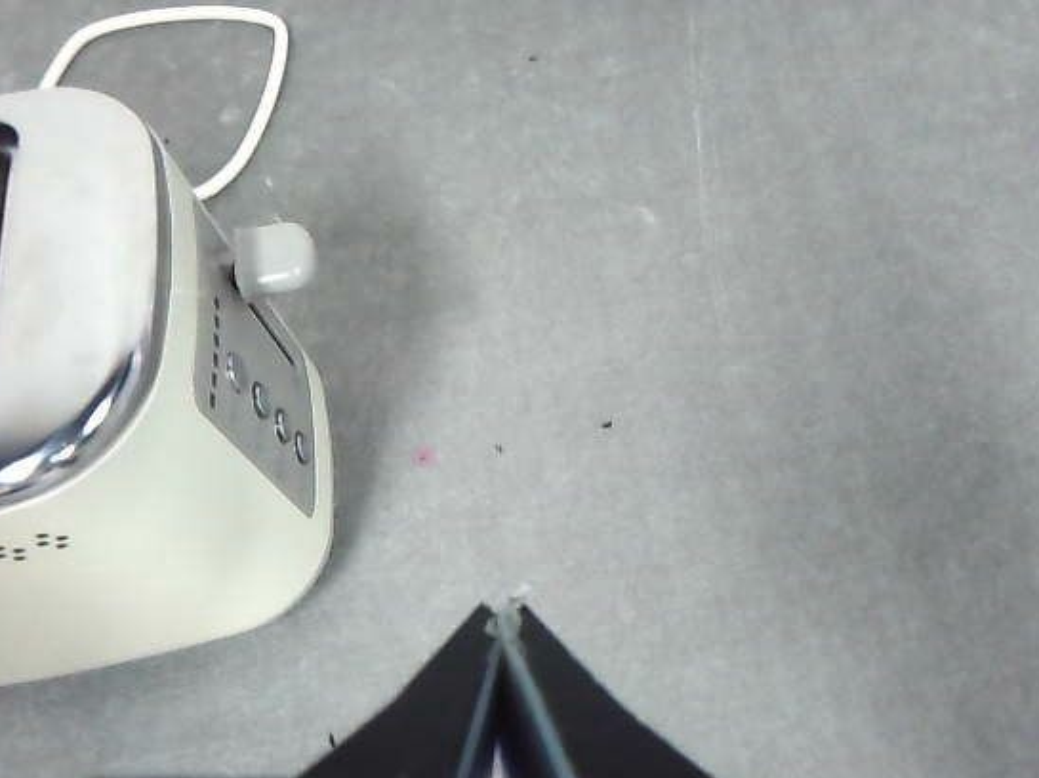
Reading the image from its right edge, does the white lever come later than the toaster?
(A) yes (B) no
B
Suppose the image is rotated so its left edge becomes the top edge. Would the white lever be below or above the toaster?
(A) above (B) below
B
